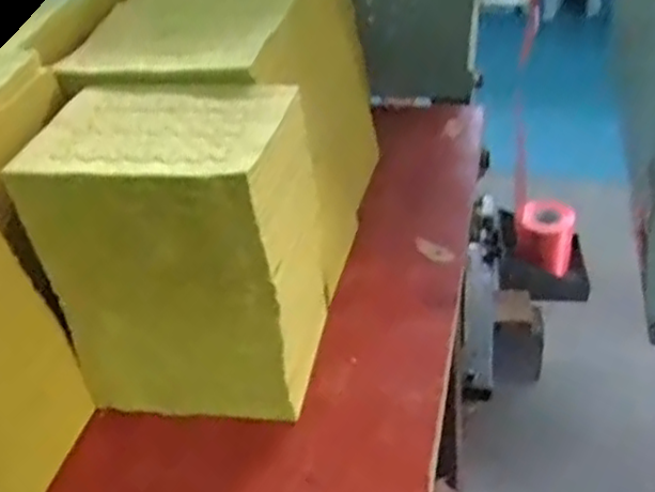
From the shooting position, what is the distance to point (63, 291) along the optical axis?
525mm

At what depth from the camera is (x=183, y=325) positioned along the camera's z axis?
525 mm

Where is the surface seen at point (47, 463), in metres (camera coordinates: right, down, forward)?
(-0.194, 0.151, 0.543)

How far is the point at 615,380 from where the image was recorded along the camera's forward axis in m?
1.572

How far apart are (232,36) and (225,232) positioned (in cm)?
18.0

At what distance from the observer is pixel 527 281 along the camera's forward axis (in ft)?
5.407

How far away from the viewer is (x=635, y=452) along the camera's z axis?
1477 mm

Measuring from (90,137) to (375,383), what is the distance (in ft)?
0.873

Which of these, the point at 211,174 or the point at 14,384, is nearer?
the point at 211,174

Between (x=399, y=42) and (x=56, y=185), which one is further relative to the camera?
(x=399, y=42)

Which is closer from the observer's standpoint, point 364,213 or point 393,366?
point 393,366

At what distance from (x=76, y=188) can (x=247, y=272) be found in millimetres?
114

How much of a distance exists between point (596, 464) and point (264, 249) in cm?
122.9

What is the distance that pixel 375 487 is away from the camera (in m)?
0.506

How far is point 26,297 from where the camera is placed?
54.2cm

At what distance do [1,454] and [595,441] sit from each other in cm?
125.4

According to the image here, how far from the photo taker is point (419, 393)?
0.562 m

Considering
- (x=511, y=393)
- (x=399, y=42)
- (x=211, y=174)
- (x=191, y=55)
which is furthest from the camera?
(x=511, y=393)

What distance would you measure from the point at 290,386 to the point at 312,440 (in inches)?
1.62

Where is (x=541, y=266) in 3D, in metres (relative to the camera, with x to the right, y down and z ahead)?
(0.466, 0.045, 1.654)

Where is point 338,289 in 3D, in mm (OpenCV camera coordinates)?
(9, 37, 653)

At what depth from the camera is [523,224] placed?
1608 mm

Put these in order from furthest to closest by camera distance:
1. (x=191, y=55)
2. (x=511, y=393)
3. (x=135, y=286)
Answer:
(x=511, y=393)
(x=191, y=55)
(x=135, y=286)
